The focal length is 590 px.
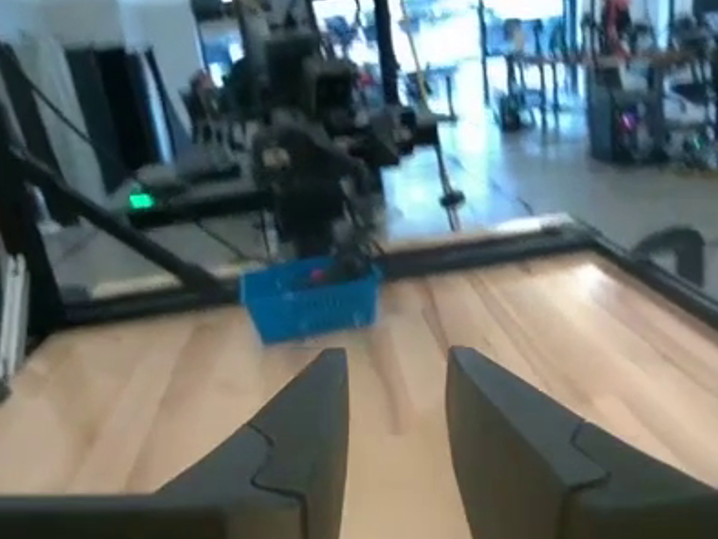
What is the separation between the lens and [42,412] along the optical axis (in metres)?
0.569

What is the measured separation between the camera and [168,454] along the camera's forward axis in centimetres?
47.9

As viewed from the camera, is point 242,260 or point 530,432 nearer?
point 530,432

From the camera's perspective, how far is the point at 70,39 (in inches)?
189.84

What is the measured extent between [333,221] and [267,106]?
165 millimetres

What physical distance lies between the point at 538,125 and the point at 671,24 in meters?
1.237

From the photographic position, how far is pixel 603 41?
15.126 feet

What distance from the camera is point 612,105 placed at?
4547 mm

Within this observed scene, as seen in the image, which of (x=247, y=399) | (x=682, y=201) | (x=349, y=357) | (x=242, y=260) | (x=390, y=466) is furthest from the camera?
(x=682, y=201)

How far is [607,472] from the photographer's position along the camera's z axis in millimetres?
64

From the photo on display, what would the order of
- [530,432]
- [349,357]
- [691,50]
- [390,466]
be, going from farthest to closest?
1. [691,50]
2. [349,357]
3. [390,466]
4. [530,432]

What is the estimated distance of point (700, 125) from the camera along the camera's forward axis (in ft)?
14.213

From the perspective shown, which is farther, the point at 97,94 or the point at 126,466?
the point at 97,94

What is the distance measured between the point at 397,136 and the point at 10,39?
5.104m

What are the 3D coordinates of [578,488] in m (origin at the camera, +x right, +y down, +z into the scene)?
(0.022, 0.022, 0.061)

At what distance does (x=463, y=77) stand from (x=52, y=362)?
4752 mm

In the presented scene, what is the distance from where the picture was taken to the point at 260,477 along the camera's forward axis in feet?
0.198

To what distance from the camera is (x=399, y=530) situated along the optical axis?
37.0cm

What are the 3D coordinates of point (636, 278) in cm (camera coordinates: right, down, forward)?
(31.7, 1.0, 68.4)

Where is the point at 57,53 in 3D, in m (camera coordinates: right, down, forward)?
(-2.484, -1.776, 4.796)

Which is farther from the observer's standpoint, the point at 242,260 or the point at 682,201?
the point at 682,201

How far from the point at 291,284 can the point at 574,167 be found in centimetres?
458.4

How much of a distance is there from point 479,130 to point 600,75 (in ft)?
3.465
